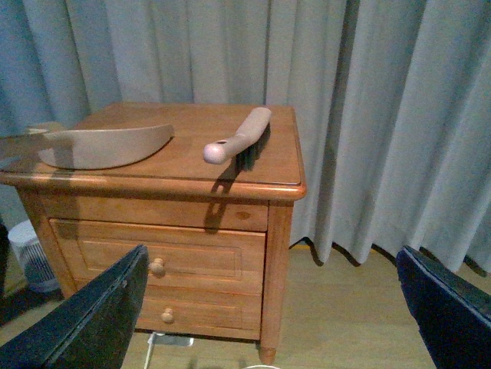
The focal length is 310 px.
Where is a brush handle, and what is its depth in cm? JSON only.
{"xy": [219, 151], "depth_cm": 31.4}
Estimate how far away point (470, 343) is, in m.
0.072
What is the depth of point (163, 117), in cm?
68.3
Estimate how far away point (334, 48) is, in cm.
70.8
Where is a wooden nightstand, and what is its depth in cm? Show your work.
Position in the image: (212, 223)
Opposite edges: (16, 187), (288, 237)
Size in the image = √((288 − 16)² + (237 − 187)²) = 277 px
Physical size ≈ 43.7 cm
Depth = focal length × physical size / size in the image = 310 × 43.7 / 277 = 48.9 cm
